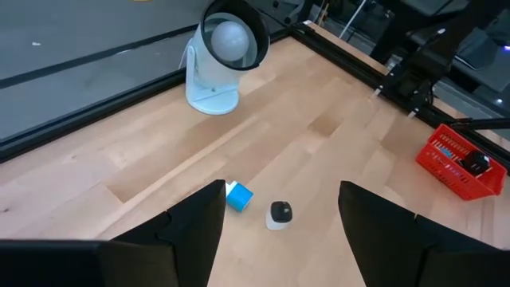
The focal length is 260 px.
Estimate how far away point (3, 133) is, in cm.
124.0
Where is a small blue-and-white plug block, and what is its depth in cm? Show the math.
Location: (240, 195)
Endpoints: (229, 204), (242, 185)
Size in pixels = sqrt((242 - 229)^2 + (204 - 185)^2) = 23 px
Physical size ≈ 3.2 cm
Distance = focal length * physical size / size in pixels = 260 * 3.2 / 23 = 36.2 cm
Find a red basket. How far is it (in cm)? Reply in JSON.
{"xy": [473, 187], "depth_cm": 51.6}
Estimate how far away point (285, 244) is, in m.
0.369
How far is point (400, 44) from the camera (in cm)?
101.8
